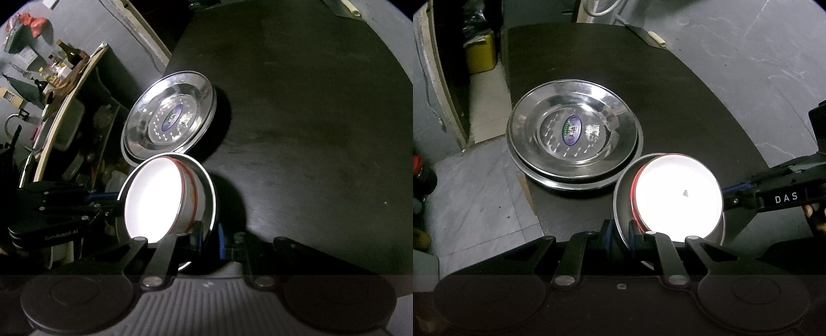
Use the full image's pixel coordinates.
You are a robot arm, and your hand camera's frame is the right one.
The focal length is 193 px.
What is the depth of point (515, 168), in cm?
95.6
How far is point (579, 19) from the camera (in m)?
0.675
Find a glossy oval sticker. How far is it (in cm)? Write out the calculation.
Location: (571, 129)
Edges: (561, 129), (581, 131)
Size in pixels = sqrt((581 - 561)^2 + (131 - 129)^2) = 20 px
True size: about 2.5 cm
Depth = focal length * true size / size in pixels = 193 * 2.5 / 20 = 24.1 cm
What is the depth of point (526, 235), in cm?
81.6
